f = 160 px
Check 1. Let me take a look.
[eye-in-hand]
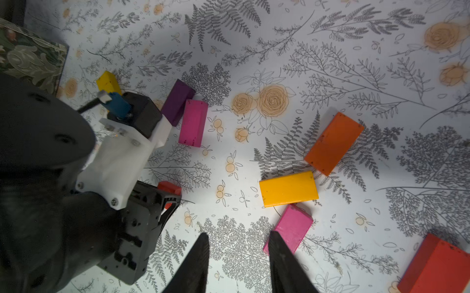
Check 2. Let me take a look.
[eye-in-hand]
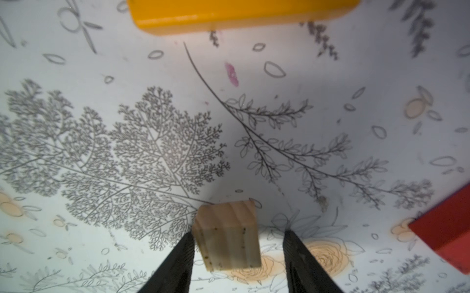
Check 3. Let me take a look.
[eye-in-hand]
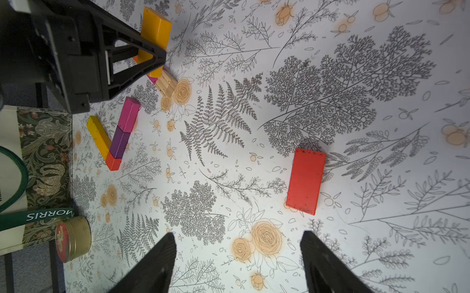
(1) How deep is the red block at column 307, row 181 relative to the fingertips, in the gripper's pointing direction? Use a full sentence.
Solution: Depth-wise, along the approach, the red block at column 307, row 181 lies in front of the fingers by 74 mm.
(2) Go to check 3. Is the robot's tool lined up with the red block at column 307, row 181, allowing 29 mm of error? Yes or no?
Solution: No
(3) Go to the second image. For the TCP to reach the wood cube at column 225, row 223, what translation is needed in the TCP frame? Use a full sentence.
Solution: To land the fingertips on the wood cube at column 225, row 223, translate the gripper 6 mm to the left, 22 mm up and 7 mm back.
